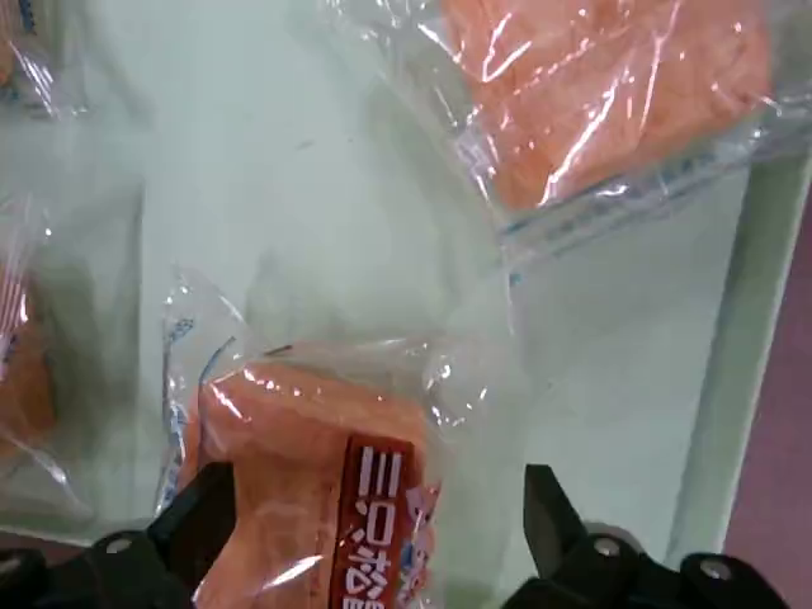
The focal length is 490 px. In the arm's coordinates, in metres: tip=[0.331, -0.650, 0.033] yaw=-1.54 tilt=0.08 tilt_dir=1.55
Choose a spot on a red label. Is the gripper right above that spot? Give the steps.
Red label: at (373, 527)
Going straight down, the gripper lands at: (382, 471)
Offset right in the picture ~ 0.000 m
Offset up in the picture ~ -0.008 m
Picture right, in the arm's axes = (cos(yaw), sin(yaw)) = (cos(-1.54), sin(-1.54)) = (0.031, -1.000)
Picture up, in the arm's axes = (-sin(yaw), cos(yaw)) = (1.000, 0.031)
Move = offset right * picture right + offset up * picture up = 0.000 * (0.031, -1.000) + (-0.008) * (1.000, 0.031) = (-0.008, 0.000) m
Goal = tip + move = (0.331, -0.650) + (-0.008, 0.000) = (0.323, -0.650) m
Length of the move = sqrt((-0.008)**2 + 0.000**2) = 0.008 m
Lined up (within 0.02 m)? 0.008 < 0.02, so yes
